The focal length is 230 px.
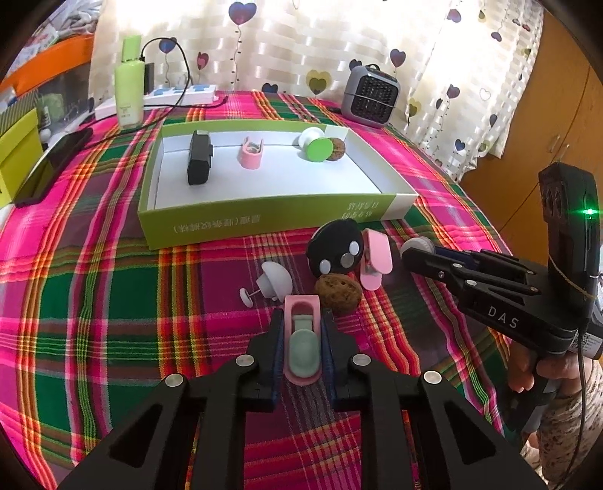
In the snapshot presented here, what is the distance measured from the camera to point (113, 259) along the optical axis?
12.6cm

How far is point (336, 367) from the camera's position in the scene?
7.6 centimetres

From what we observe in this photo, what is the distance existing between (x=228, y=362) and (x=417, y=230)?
0.224 meters

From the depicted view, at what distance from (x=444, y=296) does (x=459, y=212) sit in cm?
19.4

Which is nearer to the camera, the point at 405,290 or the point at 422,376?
the point at 422,376

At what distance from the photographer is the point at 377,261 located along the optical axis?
153mm

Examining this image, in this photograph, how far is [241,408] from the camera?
62mm

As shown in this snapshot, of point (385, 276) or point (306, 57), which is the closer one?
point (385, 276)

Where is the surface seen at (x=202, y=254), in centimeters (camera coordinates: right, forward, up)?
(-6.7, 14.8, 0.1)

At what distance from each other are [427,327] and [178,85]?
53.1 centimetres

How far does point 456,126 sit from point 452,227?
76.4 centimetres

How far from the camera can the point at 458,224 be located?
0.268m

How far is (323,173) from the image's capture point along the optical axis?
0.810 ft

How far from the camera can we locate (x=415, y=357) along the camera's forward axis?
138 mm

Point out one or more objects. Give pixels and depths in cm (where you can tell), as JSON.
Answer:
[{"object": "pink clip", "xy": [302, 341], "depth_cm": 10.2}, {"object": "green box", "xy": [264, 222], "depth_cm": 16.1}, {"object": "plaid tablecloth", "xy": [94, 294]}]

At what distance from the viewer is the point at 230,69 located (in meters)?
0.398

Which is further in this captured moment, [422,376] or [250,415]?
[250,415]

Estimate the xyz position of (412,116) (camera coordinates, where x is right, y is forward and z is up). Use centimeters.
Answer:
(37.3, 61.0, 47.0)
